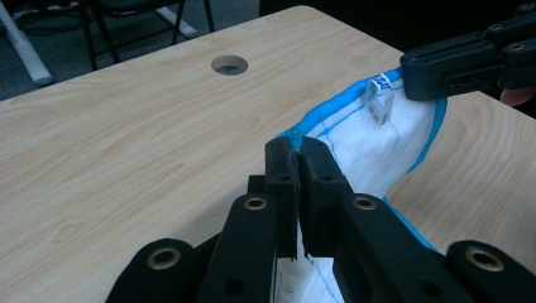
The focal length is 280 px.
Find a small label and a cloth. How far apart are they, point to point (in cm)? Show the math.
Small label: pixel (381, 94), depth ~ 11.6 cm
Cloth: pixel (378, 139), depth ~ 12.4 cm
Gap in the image plane ~ 1.9 cm
Depth gap = 12.4 - 11.6 = 0.8 cm
Total distance = sqrt(gap in the image plane**2 + depth gap**2) = sqrt(1.9**2 + 0.8**2) = 2.1 cm
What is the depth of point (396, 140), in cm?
13.4
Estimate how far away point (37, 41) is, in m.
1.42
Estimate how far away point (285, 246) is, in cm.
7.7
